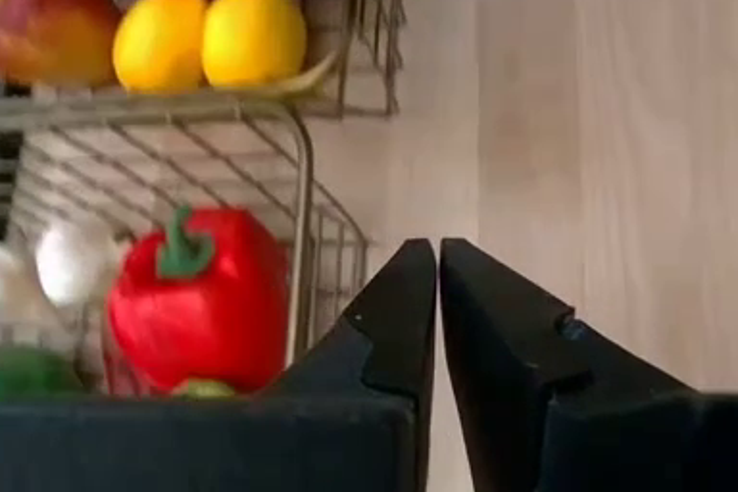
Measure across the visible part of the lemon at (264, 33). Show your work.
Real size ≈ 5.1 cm
Edges: (204, 33), (306, 33)
Size in the image = 306 - 204 = 102 px
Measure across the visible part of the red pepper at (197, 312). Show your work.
Real size ≈ 7.3 cm
Edges: (197, 210), (197, 379)
Size in the image = 379 - 210 = 169 px
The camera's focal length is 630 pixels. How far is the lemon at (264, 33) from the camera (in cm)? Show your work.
Depth = focal length * real size / size in the image = 630 * 5.1 / 102 = 31.5 cm
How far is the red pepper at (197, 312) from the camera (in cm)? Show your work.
Depth = focal length * real size / size in the image = 630 * 7.3 / 169 = 27.2 cm
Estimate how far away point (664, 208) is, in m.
0.270
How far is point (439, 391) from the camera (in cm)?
28.3
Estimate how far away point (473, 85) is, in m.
0.313
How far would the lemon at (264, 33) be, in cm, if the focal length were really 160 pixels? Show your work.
Depth = focal length * real size / size in the image = 160 * 5.1 / 102 = 8.0 cm
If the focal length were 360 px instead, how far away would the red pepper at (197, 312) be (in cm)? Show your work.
Depth = focal length * real size / size in the image = 360 * 7.3 / 169 = 15.6 cm
